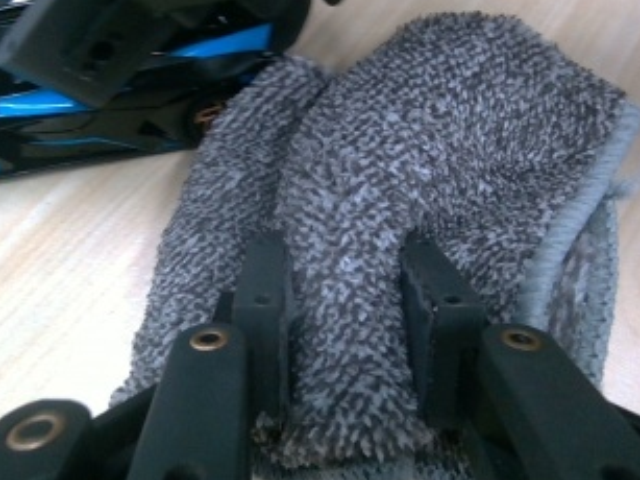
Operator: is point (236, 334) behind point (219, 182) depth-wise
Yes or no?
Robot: No
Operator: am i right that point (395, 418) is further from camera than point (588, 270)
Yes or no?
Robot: No
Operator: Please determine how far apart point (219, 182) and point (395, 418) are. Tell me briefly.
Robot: Around 6.0 cm, point to point.
